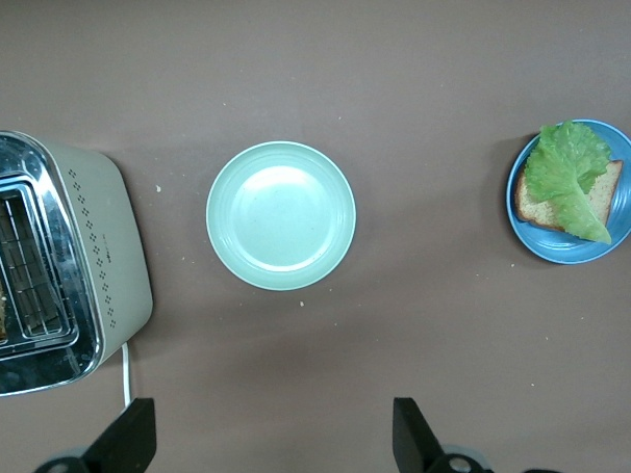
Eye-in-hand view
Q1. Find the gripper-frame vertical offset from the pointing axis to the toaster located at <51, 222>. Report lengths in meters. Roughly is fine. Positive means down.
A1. -0.07

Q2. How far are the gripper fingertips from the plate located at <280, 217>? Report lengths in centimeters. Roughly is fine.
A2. 41

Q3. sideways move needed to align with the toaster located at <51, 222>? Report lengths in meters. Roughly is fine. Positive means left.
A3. 0.22

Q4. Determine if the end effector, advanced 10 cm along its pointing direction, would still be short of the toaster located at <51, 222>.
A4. Yes

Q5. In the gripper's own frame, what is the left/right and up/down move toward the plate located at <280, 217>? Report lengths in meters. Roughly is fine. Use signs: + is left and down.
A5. 0.02, -0.08

